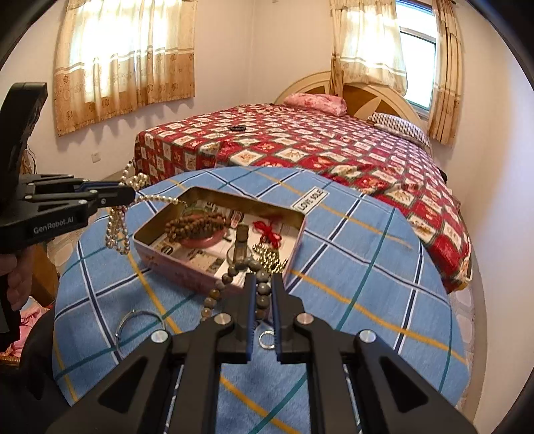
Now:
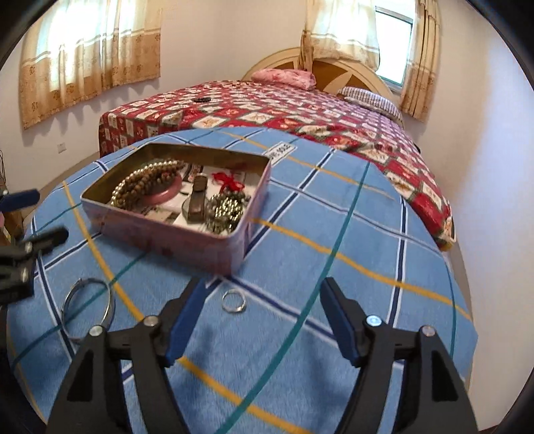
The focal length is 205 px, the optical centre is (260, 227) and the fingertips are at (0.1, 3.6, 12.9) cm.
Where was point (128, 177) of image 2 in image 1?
[177, 220]
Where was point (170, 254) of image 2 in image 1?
[218, 297]
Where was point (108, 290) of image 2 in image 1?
[161, 323]
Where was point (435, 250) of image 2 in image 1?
[442, 298]
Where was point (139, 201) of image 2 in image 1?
[186, 244]
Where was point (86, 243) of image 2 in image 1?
[137, 277]
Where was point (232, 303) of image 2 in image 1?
[267, 341]
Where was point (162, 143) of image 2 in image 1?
[206, 187]
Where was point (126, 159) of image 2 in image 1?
[173, 202]
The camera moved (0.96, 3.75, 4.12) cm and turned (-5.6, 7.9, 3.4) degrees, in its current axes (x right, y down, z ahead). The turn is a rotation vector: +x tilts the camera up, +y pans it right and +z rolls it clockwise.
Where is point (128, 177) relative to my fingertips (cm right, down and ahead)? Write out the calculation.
Match in image 1: (177, 220)
Lens distortion: too large to triangulate
Depth by eye ~ 20.9 cm
Right of the camera ~ -16.3 cm
Down from the camera ~ -6.2 cm
Offset = (right, down, depth) - fingertips = (-16.3, -6.2, 20.9) - (0.1, 3.6, 12.9) = (-16.4, -9.8, 8.0) cm
Would the fingertips close on that exact spot? no
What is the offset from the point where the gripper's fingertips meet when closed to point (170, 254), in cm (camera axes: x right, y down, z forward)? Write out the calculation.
Match in image 1: (218, 297)
Lens distortion: too large to triangulate
Depth by eye ~ 17.3 cm
Right of the camera ~ -8.2 cm
Down from the camera ~ 2.4 cm
Offset = (right, down, depth) - fingertips = (-8.2, 2.4, 17.3) - (0.1, 3.6, 12.9) = (-8.3, -1.2, 4.4) cm
Would the fingertips close on that exact spot? no
